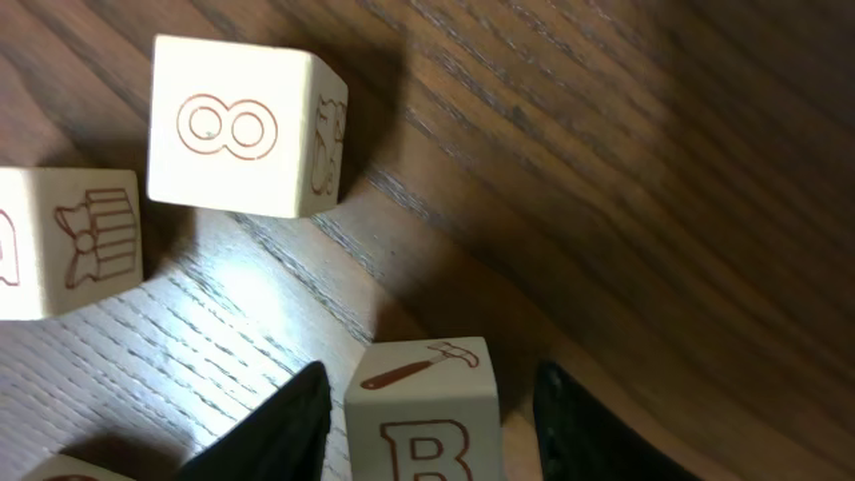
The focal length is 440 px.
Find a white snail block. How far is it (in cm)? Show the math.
Location: (70, 207)
Edge pixels: (71, 169), (71, 309)
Size in pixels = 309 - 169 = 140 px
Real size ≈ 3.0 cm
Distance = focal length × real size / size in pixels = 440 × 3.0 / 140 = 9.4 cm
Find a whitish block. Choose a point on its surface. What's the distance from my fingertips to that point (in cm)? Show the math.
Where the fingertips would meet: at (422, 397), depth ≈ 9.5 cm
Whitish block: at (247, 99), depth ≈ 7.6 cm
Ahead = object depth - fingertip depth = 7.6 - 9.5 = -1.9 cm
Right of the fingertips ≈ -3.1 cm
Down from the fingertips ≈ -5.9 cm
Distance = √(ahead² + right² + down²) = √((-1.9)² + (-3.1)² + (-5.9)²) = 6.9 cm
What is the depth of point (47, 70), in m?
0.107
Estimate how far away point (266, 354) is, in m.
0.117
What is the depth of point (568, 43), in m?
0.102
